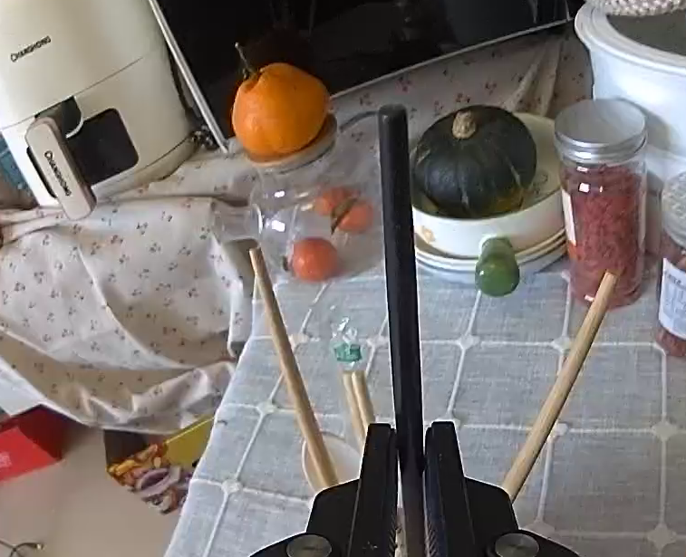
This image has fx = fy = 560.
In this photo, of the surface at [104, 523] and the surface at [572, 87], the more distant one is the surface at [104, 523].
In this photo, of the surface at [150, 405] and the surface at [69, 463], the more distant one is the surface at [69, 463].
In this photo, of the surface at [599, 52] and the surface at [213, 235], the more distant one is the surface at [213, 235].
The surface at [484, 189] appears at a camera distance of 40.4 centimetres.
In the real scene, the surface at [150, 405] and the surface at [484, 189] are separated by 51.1 centimetres, point to point.
